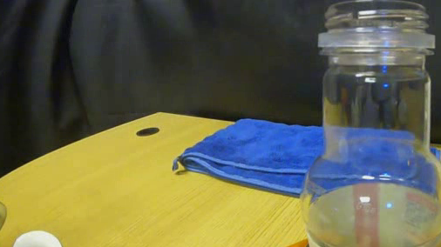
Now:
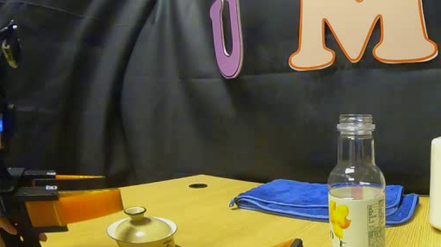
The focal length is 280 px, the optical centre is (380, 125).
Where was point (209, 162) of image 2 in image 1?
[165, 97]
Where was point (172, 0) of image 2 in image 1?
out of view
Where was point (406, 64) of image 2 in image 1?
out of view
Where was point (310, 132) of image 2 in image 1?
[288, 56]
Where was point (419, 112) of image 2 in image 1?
out of view
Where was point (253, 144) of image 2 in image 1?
[214, 75]
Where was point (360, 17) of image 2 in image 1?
out of view
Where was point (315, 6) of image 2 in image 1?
out of view
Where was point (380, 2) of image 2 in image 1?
out of view
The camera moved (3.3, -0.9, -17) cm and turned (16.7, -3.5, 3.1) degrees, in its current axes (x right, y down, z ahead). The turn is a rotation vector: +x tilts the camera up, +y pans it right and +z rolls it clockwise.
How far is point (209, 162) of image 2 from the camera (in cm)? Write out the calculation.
Same point in image 1: (165, 97)
Lens distortion: too large to triangulate
Depth ~ 69.7 cm
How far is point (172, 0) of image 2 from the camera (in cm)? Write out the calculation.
Same point in image 1: out of view, so can't triangulate
Depth ~ 62.9 cm
